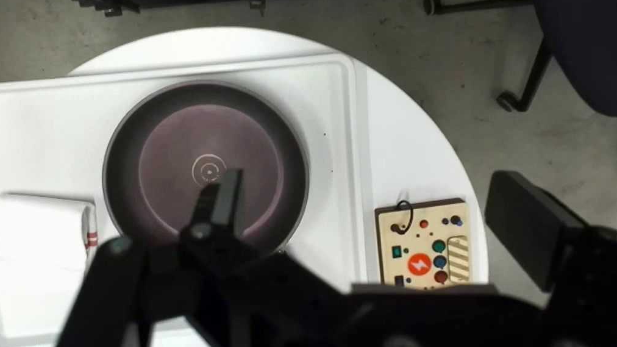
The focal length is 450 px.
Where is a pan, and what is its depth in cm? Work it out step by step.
Location: (169, 146)
Edges: (107, 158), (305, 172)
Size in the image = √((305 - 107)² + (172 - 158)²) = 198 px
Actual size ≈ 30.0 cm
Distance = focal length · actual size / size in the image = 450 · 30.0 / 198 = 68.2 cm
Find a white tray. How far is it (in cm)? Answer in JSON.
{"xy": [29, 146], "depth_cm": 71.2}
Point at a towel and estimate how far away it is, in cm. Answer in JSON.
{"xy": [38, 238], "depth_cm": 71.5}
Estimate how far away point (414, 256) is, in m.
0.721
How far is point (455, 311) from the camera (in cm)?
9.1
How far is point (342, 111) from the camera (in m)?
0.710
